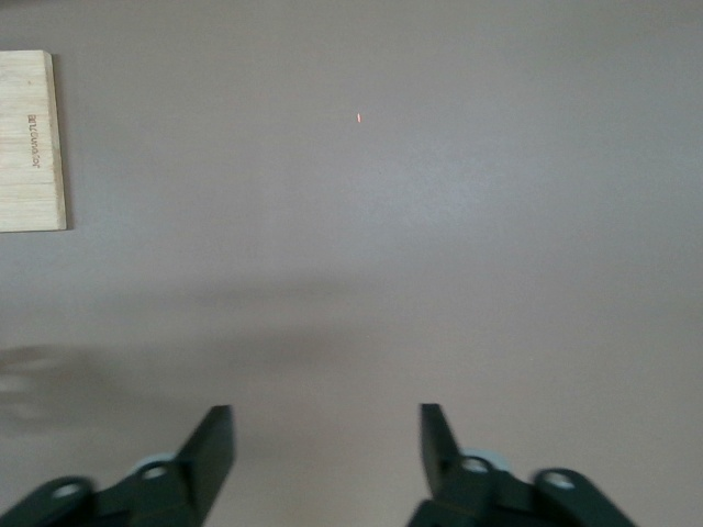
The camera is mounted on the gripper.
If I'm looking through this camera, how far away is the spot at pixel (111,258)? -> 0.597 m.
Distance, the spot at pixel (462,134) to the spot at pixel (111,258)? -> 0.519 m.
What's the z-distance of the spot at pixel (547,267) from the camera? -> 0.587 m.
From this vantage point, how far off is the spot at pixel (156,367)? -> 0.611 m.
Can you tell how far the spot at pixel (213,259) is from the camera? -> 0.595 m.
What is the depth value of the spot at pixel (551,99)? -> 0.566 m.
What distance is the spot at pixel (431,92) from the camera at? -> 0.568 m.
